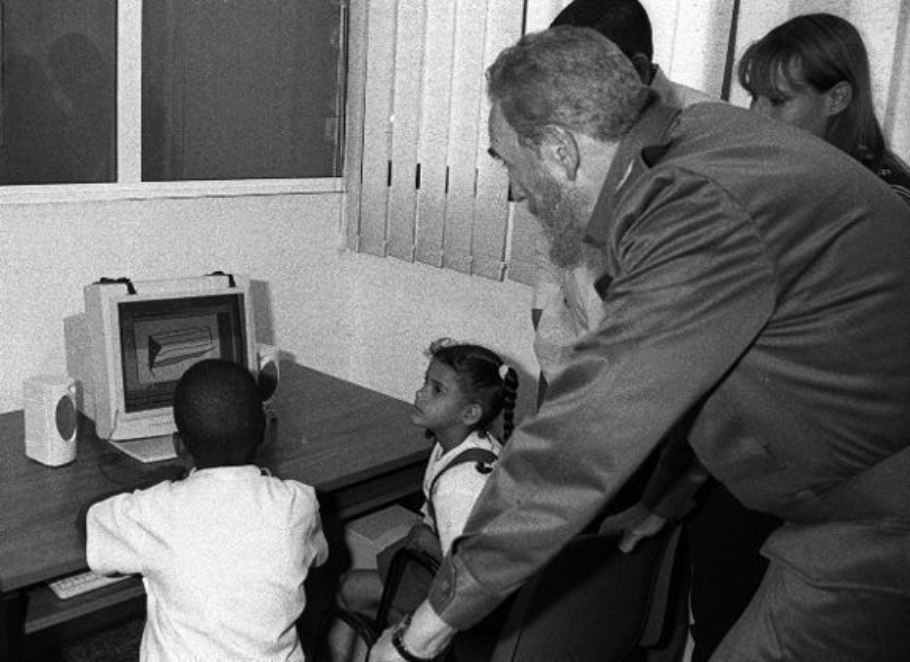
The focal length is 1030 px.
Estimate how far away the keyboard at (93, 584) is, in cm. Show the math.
Opposite edges: (57, 598), (128, 575)
True size: about 13.6 cm
Apparent size = sqrt((128 - 57)^2 + (598 - 575)^2) = 75 px
Distance from the camera = focal length * true size / apparent size = 1030 * 13.6 / 75 = 186.8 cm
